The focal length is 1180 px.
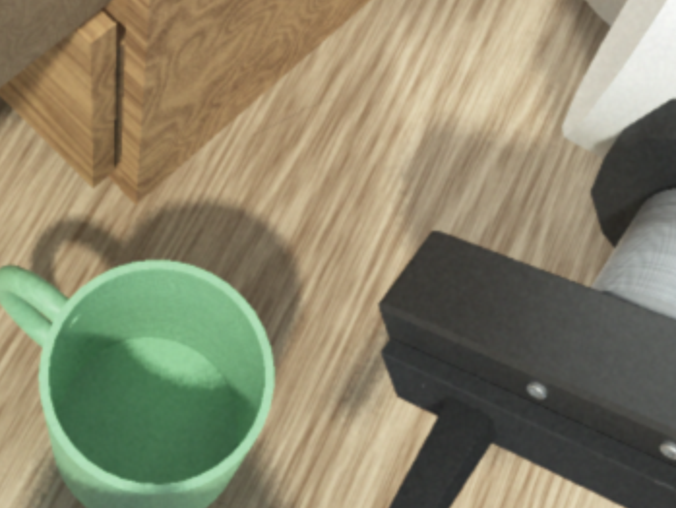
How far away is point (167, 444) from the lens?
48.4 cm

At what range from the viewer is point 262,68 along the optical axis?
0.52 m

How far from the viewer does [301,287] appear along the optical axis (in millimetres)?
521

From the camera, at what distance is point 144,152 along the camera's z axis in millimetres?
470

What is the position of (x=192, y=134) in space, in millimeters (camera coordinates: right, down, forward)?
(-63, -51, 506)

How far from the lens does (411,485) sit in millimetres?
309

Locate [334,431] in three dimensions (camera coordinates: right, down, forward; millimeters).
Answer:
(-2, 73, 503)

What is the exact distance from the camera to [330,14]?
53.6cm

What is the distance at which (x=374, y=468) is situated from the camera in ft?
1.65

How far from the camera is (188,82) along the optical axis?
44.7 centimetres

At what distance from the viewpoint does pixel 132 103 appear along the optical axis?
43.1cm
